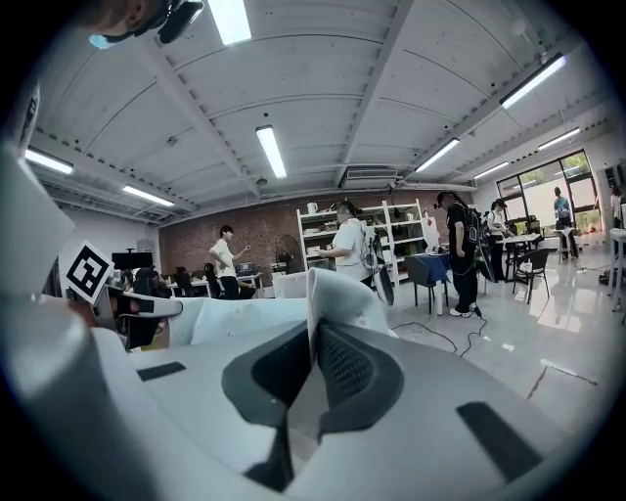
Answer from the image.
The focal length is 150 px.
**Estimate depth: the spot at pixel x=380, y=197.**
3.82 m.

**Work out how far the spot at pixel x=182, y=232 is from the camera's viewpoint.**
3.54 m.

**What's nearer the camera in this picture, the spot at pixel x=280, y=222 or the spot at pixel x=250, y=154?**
The spot at pixel x=250, y=154.

